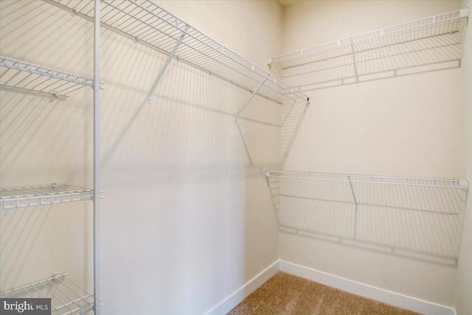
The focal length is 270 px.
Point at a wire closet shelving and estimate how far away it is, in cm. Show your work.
Position in the image: (377, 54)
Opposite edges: (276, 74), (463, 35)
Span in pixels = √((463 − 276)² + (74 − 35)²) = 191 px
True span ≈ 123.2 cm
Depth = focal length × true span / span in pixels = 270 × 123.2 / 191 = 174.2 cm
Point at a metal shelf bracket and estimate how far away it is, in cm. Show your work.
Position in the image: (167, 62)
Opposite edges: (147, 102), (186, 24)
Span in pixels = √((186 − 147)² + (102 − 24)²) = 87 px
True span ≈ 38.4 cm
Depth = focal length × true span / span in pixels = 270 × 38.4 / 87 = 119.2 cm
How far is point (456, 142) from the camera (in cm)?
152.7
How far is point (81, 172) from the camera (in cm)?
99.4
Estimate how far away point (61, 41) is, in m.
0.947
